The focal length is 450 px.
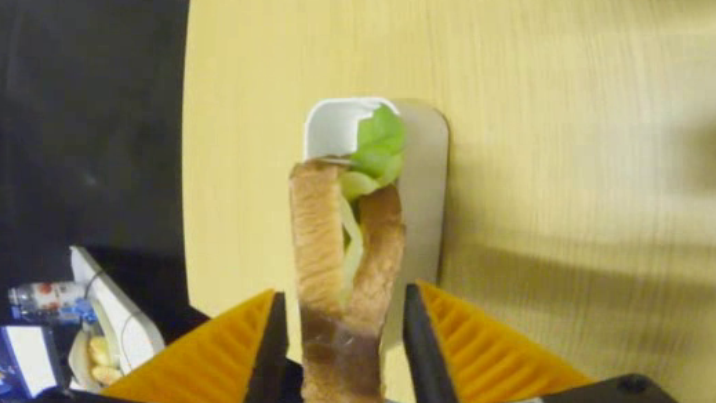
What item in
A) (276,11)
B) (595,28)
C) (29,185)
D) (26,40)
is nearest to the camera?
(595,28)

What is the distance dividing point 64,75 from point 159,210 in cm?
38.2

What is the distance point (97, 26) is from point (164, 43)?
144 mm

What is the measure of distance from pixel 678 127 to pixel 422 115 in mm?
123

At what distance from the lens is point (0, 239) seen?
2.330 feet

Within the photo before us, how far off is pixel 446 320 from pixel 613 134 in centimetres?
12.2

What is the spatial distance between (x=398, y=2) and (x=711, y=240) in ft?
0.75

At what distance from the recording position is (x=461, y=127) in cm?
23.0

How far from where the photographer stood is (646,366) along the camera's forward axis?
0.17 metres

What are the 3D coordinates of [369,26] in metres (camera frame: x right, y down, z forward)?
(0.008, -0.126, 0.267)

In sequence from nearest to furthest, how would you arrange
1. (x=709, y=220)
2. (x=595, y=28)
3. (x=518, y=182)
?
1. (x=709, y=220)
2. (x=595, y=28)
3. (x=518, y=182)

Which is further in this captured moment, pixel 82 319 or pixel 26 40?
pixel 82 319

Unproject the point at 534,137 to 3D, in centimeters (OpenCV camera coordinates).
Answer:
(8.4, -3.3, 20.2)

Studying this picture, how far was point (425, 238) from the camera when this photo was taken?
0.759 ft

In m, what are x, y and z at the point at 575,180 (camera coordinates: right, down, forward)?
(0.100, -0.008, 0.190)

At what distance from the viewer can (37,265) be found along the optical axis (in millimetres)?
779

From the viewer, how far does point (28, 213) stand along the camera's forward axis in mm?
734

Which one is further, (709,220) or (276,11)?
(276,11)

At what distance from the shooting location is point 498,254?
221mm

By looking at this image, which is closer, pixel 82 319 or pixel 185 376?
pixel 185 376

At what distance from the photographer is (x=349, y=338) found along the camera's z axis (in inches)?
5.41

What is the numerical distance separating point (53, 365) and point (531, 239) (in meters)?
1.12

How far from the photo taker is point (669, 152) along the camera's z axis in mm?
158
